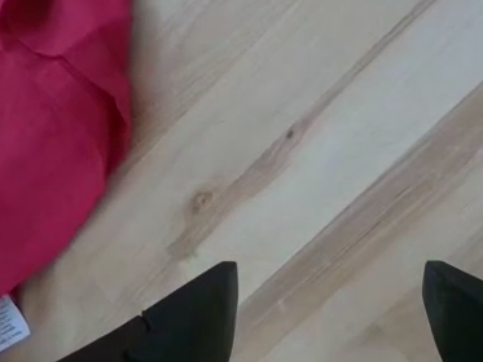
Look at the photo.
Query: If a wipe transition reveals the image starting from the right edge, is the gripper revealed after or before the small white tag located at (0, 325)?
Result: before
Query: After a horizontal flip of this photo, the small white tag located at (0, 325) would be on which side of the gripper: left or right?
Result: right
